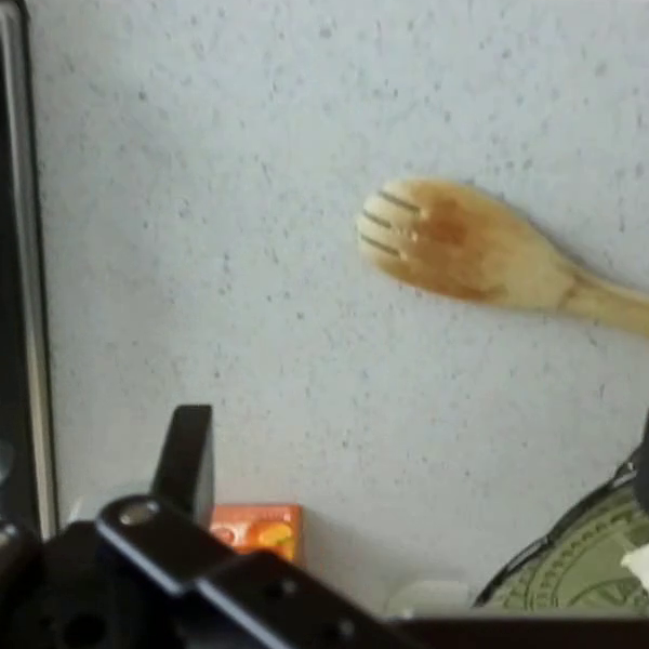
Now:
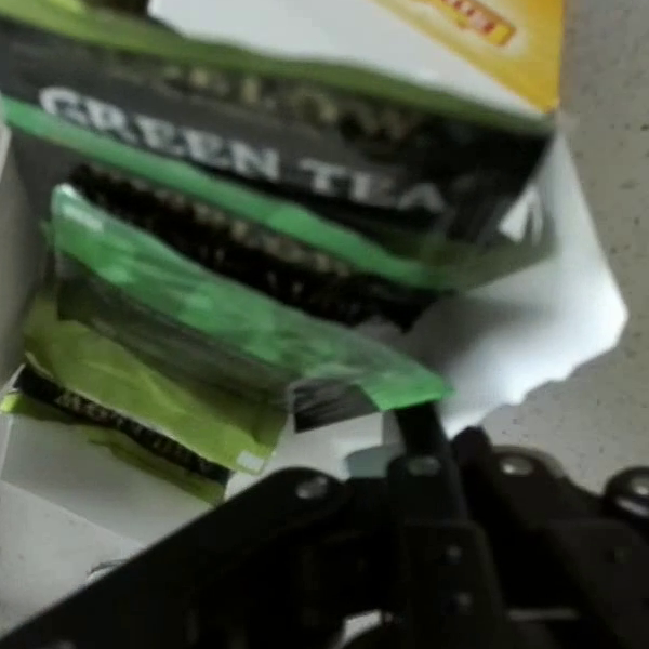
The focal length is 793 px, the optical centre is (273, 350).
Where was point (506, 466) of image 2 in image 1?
on the gripper
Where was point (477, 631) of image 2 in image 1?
on the gripper
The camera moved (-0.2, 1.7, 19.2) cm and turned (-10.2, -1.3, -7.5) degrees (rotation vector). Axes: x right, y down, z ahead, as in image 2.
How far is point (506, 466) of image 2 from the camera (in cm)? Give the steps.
Match in image 1: it moves with the camera, so can't triangulate
Depth ≈ 12.8 cm
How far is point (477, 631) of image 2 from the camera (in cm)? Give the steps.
Match in image 1: it moves with the camera, so can't triangulate
Depth ≈ 8.4 cm
